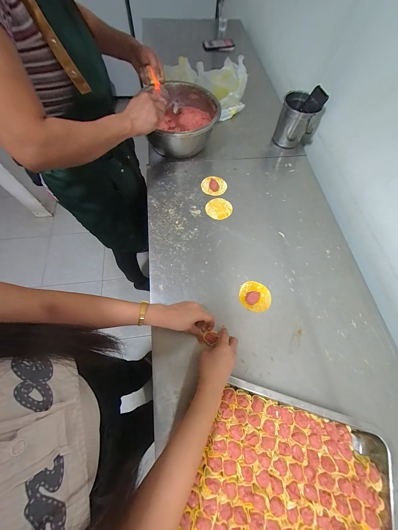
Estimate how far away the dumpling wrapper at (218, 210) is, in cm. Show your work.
Opposite edges: (205, 209), (232, 209)
True size ≈ 9.0 cm
Size in pixels = 232 - 205 = 27 px
Focal length ≈ 200 px
Distance = focal length × true size / size in pixels = 200 × 9.0 / 27 = 66.7 cm
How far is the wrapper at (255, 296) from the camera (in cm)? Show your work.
Opposite edges: (238, 296), (271, 296)
True size ≈ 8.7 cm
Size in pixels = 271 - 238 = 33 px
Distance = focal length × true size / size in pixels = 200 × 8.7 / 33 = 52.7 cm
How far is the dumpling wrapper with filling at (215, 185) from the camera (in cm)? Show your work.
Opposite edges: (200, 186), (227, 186)
True size ≈ 8.9 cm
Size in pixels = 227 - 200 = 27 px
Distance = focal length × true size / size in pixels = 200 × 8.9 / 27 = 65.9 cm
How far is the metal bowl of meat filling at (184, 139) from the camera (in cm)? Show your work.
Opposite edges: (196, 84), (175, 160)
True size ≈ 27.5 cm
Size in pixels = √((196 - 175)² + (160 - 84)²) = 79 px
Distance = focal length × true size / size in pixels = 200 × 27.5 / 79 = 69.6 cm
